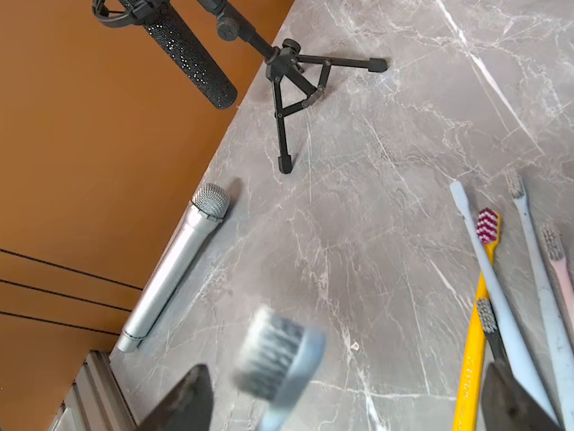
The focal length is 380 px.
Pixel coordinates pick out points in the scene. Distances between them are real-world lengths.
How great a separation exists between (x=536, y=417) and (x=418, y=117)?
0.32m

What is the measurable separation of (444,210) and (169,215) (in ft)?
1.67

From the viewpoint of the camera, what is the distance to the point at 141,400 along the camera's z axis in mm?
519

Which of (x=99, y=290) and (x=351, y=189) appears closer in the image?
(x=351, y=189)

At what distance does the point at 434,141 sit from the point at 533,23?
0.13 metres

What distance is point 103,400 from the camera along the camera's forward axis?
58.8 centimetres

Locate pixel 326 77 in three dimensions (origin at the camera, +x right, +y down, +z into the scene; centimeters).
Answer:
(4.8, -15.4, 43.1)

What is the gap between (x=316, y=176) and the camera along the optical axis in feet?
1.42

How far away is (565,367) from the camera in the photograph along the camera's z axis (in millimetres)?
203

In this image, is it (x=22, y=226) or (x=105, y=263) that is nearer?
(x=22, y=226)

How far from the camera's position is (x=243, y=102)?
640mm

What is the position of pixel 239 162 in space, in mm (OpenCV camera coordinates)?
(-66, -77, 570)

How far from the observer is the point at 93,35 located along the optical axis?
22.44 inches

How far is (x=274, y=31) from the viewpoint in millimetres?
709

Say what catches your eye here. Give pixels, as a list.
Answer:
- toothbrush (279, 355)

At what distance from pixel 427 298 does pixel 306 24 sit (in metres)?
0.47

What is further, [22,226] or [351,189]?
[22,226]

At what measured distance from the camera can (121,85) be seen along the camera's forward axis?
1.984 ft
